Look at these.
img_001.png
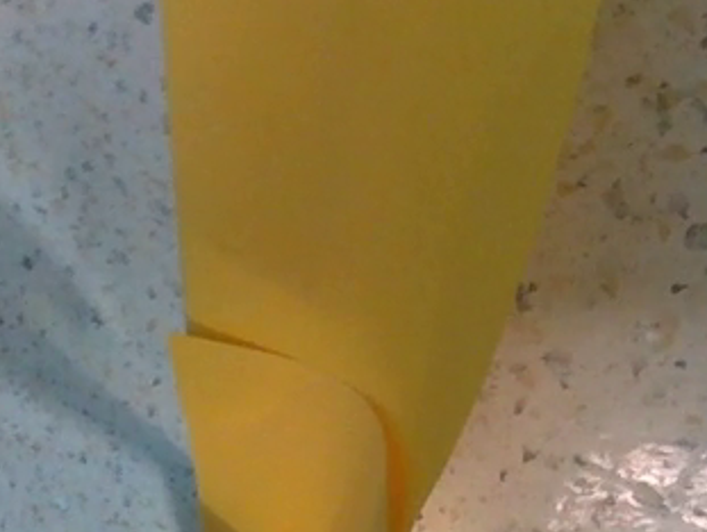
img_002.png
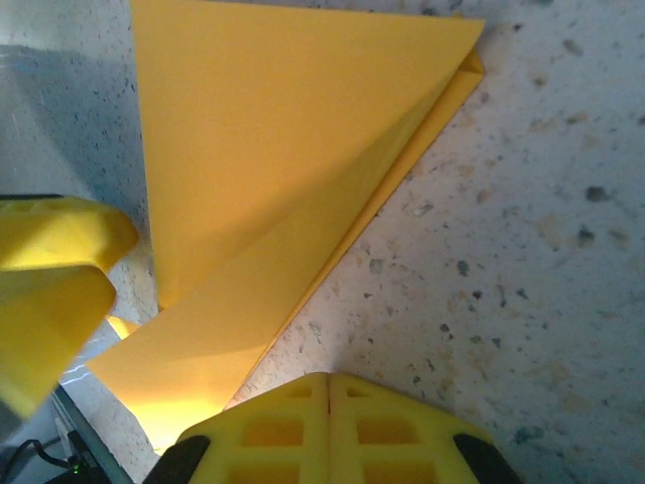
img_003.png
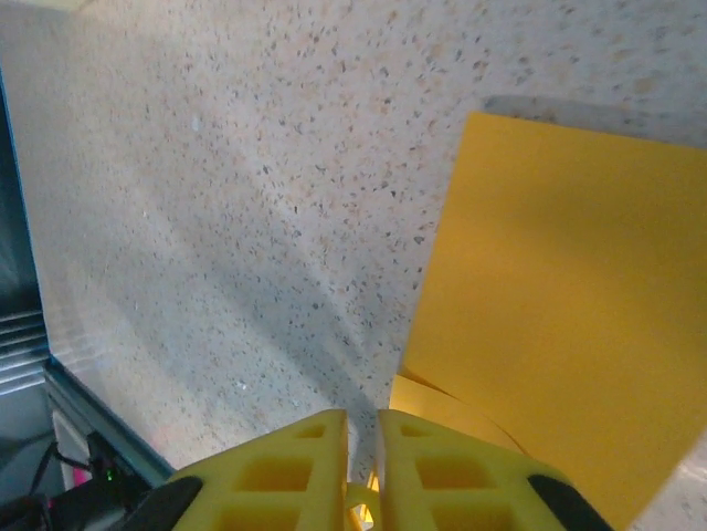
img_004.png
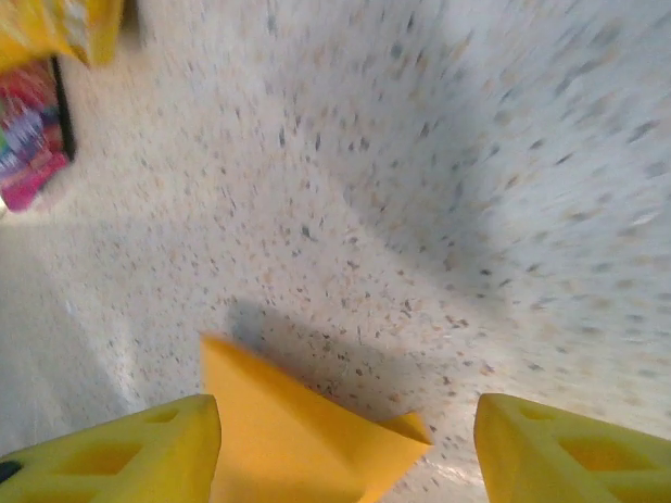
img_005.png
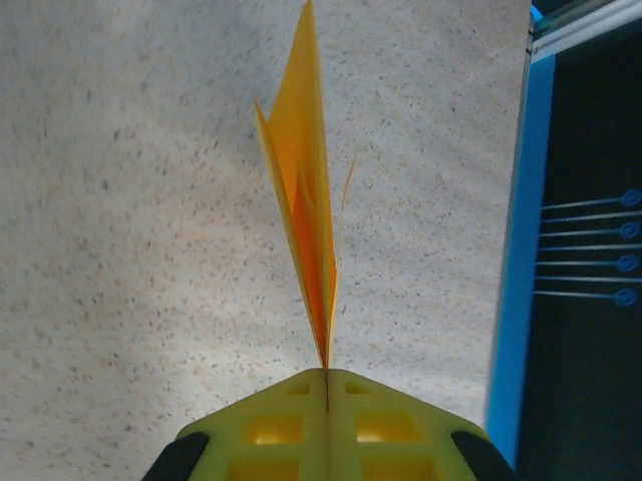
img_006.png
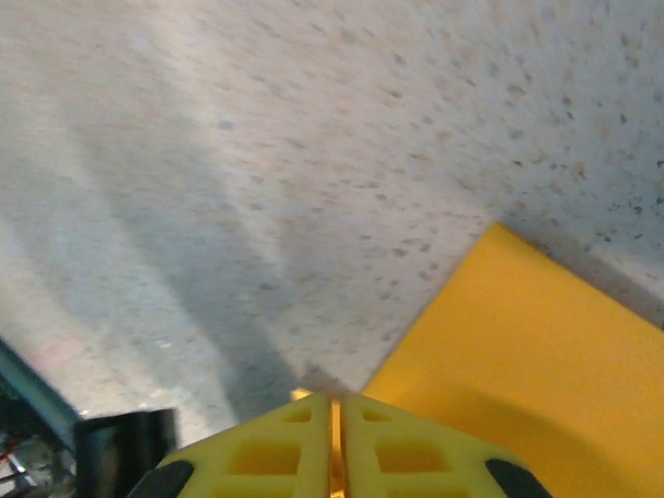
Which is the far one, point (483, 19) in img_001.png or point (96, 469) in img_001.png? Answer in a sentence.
Point (96, 469) in img_001.png is farther.
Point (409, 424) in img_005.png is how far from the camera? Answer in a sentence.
I'd say 69 mm.
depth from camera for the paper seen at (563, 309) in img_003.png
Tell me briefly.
132 mm.
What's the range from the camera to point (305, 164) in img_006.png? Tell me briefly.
Roughly 172 mm.
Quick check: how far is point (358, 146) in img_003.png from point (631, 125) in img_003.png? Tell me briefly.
About 98 mm.
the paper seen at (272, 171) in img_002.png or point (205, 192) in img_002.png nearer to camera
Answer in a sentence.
That's the paper seen at (272, 171) in img_002.png.
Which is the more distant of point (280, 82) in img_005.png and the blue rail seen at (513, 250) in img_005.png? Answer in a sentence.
The blue rail seen at (513, 250) in img_005.png, it's more distant.
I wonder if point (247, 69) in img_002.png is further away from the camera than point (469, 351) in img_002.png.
yes
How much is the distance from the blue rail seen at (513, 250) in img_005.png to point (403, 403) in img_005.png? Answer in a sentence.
It's about 459 mm.
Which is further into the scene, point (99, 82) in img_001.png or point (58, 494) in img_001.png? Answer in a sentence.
My answer is point (58, 494) in img_001.png.
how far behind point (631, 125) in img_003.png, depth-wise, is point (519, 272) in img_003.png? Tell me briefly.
Just about 23 mm.
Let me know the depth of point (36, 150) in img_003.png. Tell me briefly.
Somewhere near 494 mm.
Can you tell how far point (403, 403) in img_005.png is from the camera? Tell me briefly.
73 mm or so.
